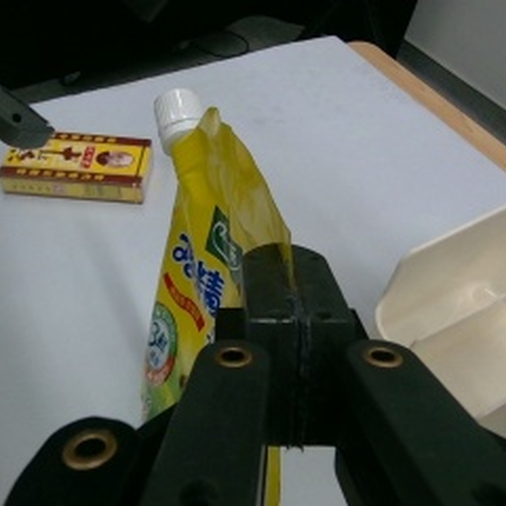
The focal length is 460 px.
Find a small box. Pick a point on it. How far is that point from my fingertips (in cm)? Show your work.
Where the fingertips would meet: at (275, 279), depth ~ 11.2 cm
Small box: at (79, 167), depth ~ 38.7 cm
Forward = object depth - fingertip depth = 38.7 - 11.2 = 27.5 cm
Right of the fingertips ~ -14.4 cm
Down from the fingertips ~ -7.8 cm
Total distance = sqrt(forward**2 + right**2 + down**2) = sqrt(27.5**2 + (-14.4)**2 + (-7.8)**2) = 32.0 cm
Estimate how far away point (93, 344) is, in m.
0.314
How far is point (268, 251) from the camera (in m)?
0.121
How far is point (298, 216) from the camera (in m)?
0.396
